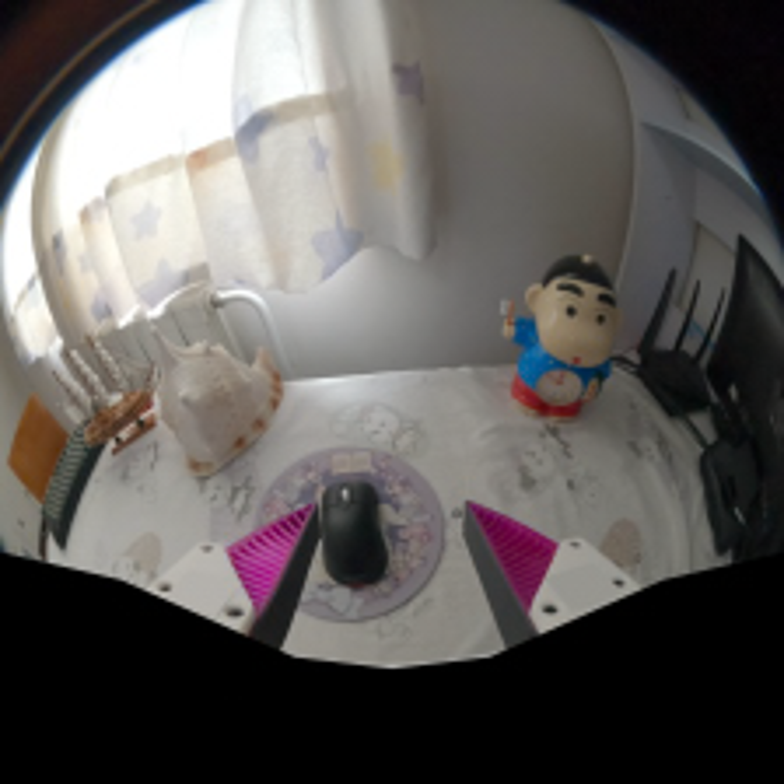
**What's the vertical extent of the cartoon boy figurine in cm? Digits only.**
21.9

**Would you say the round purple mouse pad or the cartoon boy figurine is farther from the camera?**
round purple mouse pad

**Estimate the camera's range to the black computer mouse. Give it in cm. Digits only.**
26.8

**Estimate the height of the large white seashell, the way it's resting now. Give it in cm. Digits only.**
14.5

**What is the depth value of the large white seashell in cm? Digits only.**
33.4

